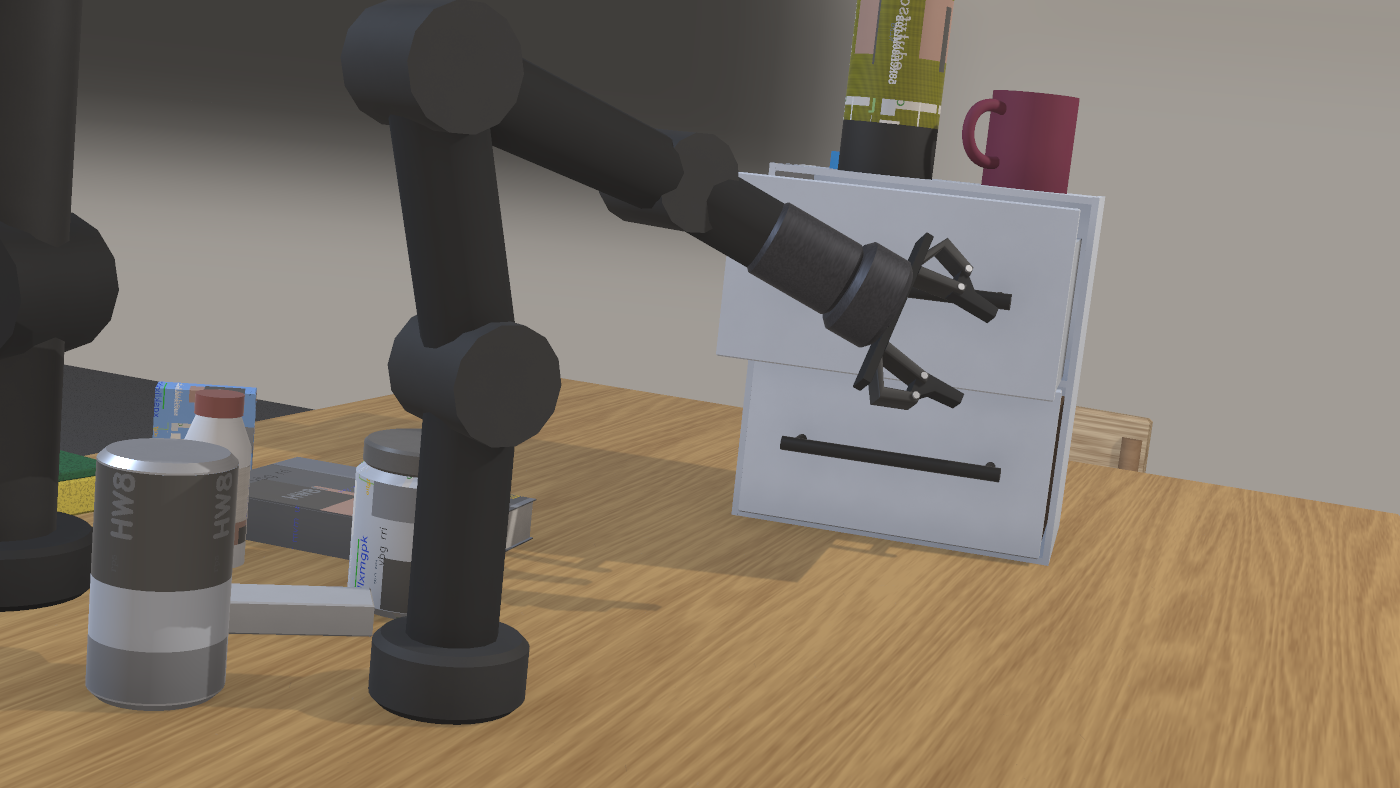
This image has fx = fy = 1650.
How far is the mug located at [1024, 140] away from the can located at [161, 573] (cm)? No need to be exact.
78 centimetres.

Depth check: is the can located at [161, 573] in front of the mug located at [1024, 140] from the camera's point of view? Reply YES or NO.
YES.

please estimate depth for the spot at pixel [302, 600]
Use cm. No need to be exact.
93 centimetres.

If I'm looking through this camera, how far away is the block located at [301, 610] (cm)? No need to be exact.
93 centimetres.

